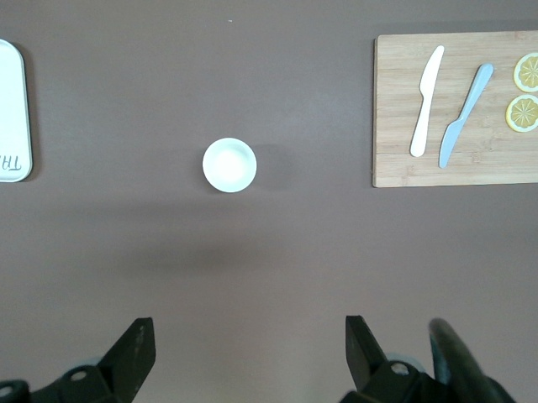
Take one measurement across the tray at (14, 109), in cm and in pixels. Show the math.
Real span ≈ 21.0 cm
Edge pixels: (16, 48), (16, 181)
Apparent span = 181 - 48 = 133 px
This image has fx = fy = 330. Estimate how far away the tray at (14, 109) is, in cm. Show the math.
Distance from the camera = focal length · real span / apparent span = 330 · 21.0 / 133 = 52.1 cm
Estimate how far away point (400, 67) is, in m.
0.508
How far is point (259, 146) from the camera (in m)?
0.537
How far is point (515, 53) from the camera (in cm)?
50.9
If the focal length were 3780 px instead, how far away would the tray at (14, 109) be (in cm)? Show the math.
Distance from the camera = focal length · real span / apparent span = 3780 · 21.0 / 133 = 596.8 cm
